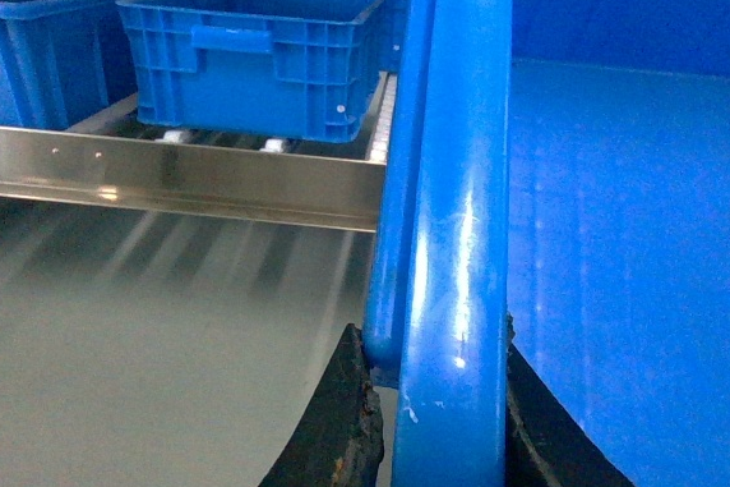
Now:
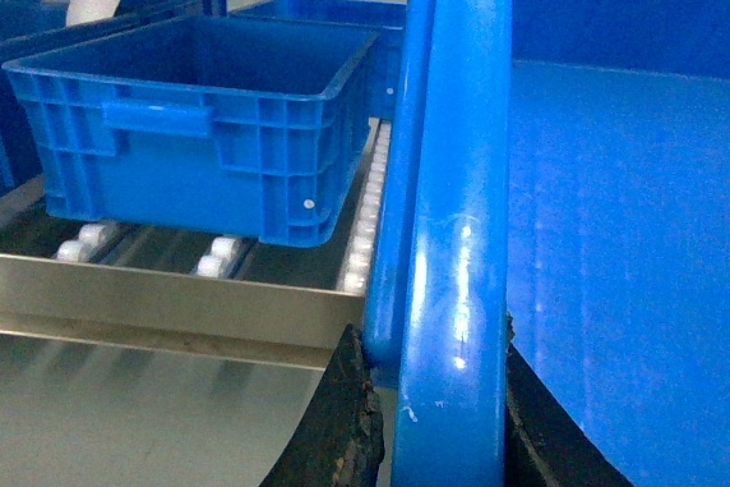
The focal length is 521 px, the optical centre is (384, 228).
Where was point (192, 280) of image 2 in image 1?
[257, 155]
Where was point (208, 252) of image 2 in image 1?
[264, 147]
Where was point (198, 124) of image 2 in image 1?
[262, 43]
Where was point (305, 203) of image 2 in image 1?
[338, 108]
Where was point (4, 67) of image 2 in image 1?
[117, 3]
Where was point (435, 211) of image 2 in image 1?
moved
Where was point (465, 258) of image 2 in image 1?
moved
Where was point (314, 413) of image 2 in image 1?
on the gripper
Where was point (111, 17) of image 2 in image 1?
out of view
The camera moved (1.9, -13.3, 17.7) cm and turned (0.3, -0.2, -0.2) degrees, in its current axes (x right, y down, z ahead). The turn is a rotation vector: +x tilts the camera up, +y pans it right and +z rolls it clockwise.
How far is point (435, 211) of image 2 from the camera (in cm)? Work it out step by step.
Same point in image 1: it moved, so can't triangulate
Depth by eye ≈ 8.4 cm
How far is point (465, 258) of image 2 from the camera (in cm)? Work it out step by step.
Same point in image 1: it moved, so can't triangulate
Depth by eye ≈ 8.1 cm
